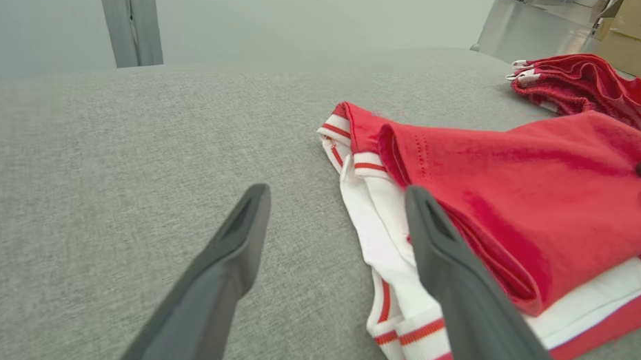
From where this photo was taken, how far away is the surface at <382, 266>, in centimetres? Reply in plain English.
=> The z-distance from the camera to the surface at <382, 266> is 16.7 centimetres.
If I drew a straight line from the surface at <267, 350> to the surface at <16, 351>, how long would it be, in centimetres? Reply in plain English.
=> The Euclidean distance from the surface at <267, 350> to the surface at <16, 351> measures 9.2 centimetres.
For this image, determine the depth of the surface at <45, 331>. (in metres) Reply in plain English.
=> The distance between the lens and the surface at <45, 331> is 0.127 metres.
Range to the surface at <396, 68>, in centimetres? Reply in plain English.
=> The surface at <396, 68> lies at roughly 40.0 centimetres from the camera.
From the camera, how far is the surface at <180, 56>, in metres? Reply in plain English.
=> The estimated depth of the surface at <180, 56> from the camera is 0.610 metres.
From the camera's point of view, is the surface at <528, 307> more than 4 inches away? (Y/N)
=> Y
